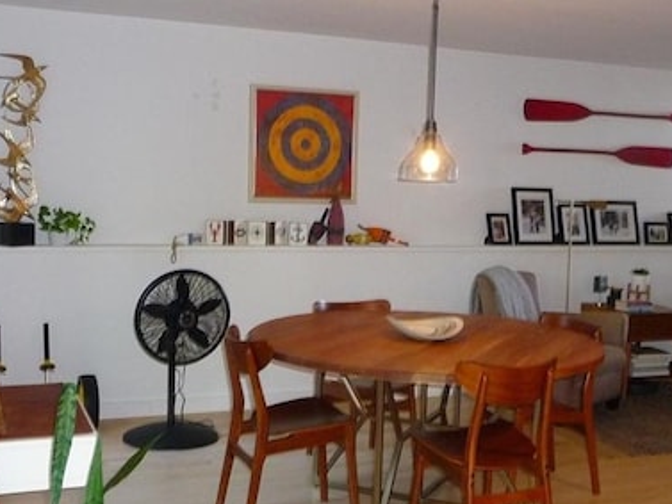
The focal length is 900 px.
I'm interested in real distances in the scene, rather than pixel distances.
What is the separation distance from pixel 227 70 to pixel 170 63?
1.09 feet

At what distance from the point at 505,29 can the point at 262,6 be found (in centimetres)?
139

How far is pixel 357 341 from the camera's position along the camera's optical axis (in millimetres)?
3541

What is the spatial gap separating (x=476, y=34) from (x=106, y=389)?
297cm

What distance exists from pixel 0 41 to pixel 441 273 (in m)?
2.89

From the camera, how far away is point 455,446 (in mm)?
3230

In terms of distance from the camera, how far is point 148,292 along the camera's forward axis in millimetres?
4300

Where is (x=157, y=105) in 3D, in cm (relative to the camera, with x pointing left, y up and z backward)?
(102, 84, -531)

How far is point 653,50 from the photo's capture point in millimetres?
5641

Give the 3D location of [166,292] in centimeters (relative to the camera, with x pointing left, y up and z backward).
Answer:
(80, -20, -436)

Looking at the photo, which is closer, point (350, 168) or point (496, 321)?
point (496, 321)

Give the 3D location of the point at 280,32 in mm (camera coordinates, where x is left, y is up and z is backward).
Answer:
(328, 1321, -5508)

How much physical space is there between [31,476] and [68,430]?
437 millimetres

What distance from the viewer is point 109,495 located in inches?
155

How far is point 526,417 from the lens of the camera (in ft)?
12.9

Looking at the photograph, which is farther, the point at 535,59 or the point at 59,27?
the point at 535,59

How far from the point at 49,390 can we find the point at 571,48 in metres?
4.19

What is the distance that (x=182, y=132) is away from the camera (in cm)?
537

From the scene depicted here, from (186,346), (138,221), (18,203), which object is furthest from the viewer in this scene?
(138,221)

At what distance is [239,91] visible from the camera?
5455mm

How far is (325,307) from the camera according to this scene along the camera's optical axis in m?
4.46

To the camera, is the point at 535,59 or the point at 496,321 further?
the point at 535,59

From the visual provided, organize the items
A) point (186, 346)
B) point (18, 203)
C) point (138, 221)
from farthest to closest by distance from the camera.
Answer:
1. point (138, 221)
2. point (186, 346)
3. point (18, 203)
